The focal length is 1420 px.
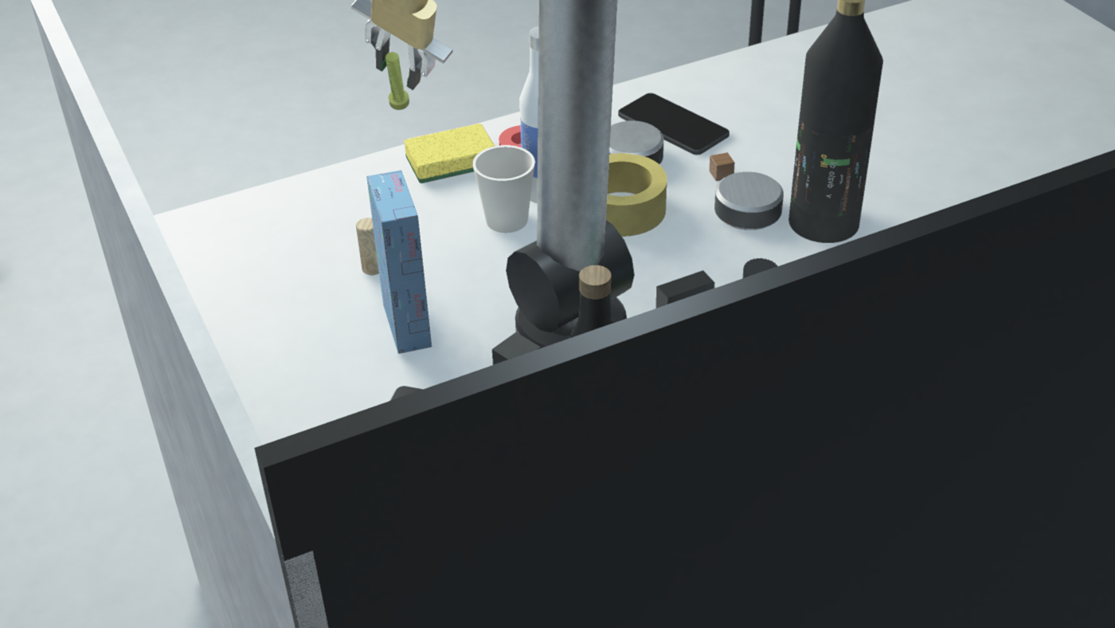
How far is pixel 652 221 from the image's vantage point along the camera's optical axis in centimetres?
176.0

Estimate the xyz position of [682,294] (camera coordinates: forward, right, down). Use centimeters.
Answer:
(161.6, 14.3, -2.2)

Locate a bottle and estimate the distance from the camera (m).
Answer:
[835,127], 1.632 m

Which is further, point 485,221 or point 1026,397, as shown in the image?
point 485,221

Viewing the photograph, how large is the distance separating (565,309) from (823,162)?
387 millimetres

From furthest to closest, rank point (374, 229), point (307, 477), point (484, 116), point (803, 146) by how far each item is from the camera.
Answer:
point (484, 116)
point (803, 146)
point (374, 229)
point (307, 477)

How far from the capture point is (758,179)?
1784 mm

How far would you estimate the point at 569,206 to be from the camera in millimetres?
1443

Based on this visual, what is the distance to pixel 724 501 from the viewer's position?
1154mm

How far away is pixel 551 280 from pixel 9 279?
174.7 centimetres

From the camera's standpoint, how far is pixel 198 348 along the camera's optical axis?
1126 millimetres

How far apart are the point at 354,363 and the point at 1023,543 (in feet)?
2.425

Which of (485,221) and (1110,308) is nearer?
(1110,308)

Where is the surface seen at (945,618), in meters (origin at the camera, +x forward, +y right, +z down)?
(1.458, 0.400, 0.313)

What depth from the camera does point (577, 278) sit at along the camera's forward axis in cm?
150.3

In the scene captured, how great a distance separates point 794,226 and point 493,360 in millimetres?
444

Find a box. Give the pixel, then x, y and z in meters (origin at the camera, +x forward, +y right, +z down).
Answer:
(400,261), at (1.518, -0.169, -0.057)

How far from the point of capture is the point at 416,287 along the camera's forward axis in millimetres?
1546

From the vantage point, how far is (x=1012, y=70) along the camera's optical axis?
2.038 meters
